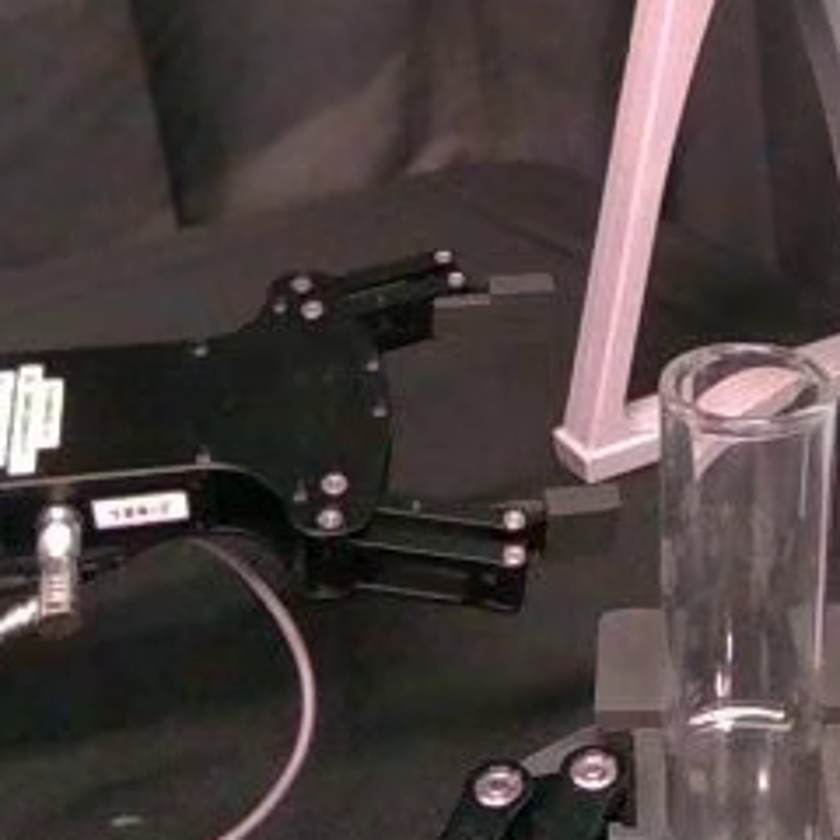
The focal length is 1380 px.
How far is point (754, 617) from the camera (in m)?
0.139
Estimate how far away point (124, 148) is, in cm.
72.4
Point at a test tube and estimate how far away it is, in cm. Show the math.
Pixel: (757, 701)
Edges: (666, 637), (820, 637)
Apparent size = 820 - 666 = 154 px
Real size ≈ 1.6 cm
Depth = focal length · real size / apparent size = 1380 · 1.6 / 154 = 14.3 cm
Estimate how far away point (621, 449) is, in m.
0.515
